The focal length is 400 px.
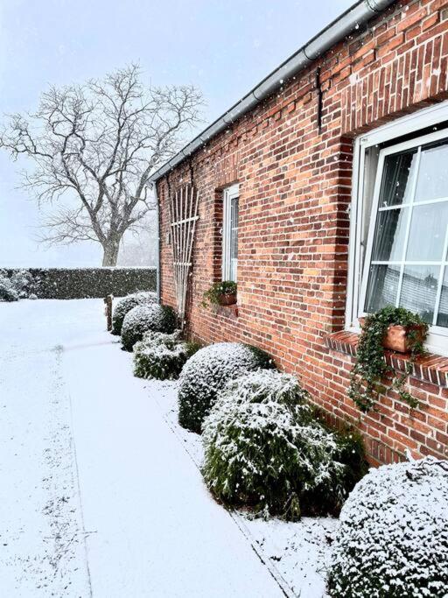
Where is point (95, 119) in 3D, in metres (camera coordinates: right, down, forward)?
(-7.92, -11.09, 24.94)

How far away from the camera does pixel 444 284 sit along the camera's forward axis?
2621 mm

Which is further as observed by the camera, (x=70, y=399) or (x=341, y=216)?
(x=70, y=399)

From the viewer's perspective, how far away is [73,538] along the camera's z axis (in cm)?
255

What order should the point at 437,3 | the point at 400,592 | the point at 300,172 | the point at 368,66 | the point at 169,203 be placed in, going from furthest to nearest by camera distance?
the point at 169,203, the point at 300,172, the point at 368,66, the point at 437,3, the point at 400,592

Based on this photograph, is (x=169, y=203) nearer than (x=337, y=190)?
No

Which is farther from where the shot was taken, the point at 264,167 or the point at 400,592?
the point at 264,167

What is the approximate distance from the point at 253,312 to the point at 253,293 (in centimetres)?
22

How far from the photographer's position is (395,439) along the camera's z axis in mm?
2750

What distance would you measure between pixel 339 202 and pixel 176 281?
5119 mm

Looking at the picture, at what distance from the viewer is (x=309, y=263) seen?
3.66m

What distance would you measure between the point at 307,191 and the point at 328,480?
7.84 ft

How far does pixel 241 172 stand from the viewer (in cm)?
500

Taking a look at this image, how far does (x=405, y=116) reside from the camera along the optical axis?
2748mm

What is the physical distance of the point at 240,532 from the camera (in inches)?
103

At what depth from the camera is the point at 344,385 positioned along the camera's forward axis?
3.25 m

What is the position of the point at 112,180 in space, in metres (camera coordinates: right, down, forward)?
(-7.15, -7.57, 25.84)

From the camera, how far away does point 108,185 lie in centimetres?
2580

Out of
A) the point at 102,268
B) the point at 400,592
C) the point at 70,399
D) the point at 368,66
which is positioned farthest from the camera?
the point at 102,268

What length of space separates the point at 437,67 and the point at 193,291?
529cm

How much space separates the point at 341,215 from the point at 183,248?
4.68m

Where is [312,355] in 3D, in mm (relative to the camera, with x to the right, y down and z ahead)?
(807, 509, 3668)

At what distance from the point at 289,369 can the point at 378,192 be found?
1.87 m
